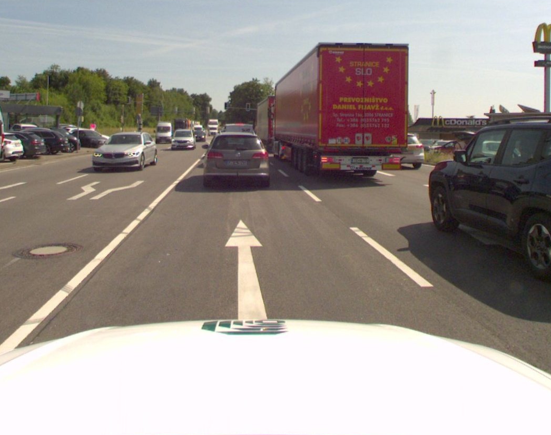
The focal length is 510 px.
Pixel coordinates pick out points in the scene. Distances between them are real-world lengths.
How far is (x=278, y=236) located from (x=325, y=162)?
25.7 ft

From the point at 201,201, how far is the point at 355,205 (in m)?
3.14

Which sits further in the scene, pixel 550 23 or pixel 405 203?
pixel 550 23

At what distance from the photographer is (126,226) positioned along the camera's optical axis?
7.97m

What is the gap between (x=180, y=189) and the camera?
42.3 feet

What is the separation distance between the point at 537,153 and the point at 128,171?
15622 mm

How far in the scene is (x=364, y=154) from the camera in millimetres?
16979

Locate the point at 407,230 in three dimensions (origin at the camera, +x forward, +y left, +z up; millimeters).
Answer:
(7891, -1925, -157)

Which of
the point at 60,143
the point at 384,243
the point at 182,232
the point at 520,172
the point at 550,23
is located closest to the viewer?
the point at 520,172

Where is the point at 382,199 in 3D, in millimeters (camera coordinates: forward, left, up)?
(11237, -2251, 413)

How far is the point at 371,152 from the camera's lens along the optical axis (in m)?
16.2

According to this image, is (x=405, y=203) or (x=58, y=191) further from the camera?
(x=58, y=191)

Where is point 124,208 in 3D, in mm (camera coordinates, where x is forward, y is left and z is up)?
(9651, 2890, 165)

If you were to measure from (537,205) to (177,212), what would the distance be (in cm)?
584

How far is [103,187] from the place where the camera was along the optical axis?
43.9 ft

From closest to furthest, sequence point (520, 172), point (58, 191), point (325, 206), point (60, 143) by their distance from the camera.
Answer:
point (520, 172)
point (325, 206)
point (58, 191)
point (60, 143)

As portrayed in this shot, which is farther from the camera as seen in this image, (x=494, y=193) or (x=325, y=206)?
(x=325, y=206)

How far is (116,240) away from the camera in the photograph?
22.7ft

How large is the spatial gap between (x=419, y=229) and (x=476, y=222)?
111 cm

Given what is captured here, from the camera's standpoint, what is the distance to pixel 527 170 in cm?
567

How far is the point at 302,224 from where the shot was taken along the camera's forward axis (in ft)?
27.4

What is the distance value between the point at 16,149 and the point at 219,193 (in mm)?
16404

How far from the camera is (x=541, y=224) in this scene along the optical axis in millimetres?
5513
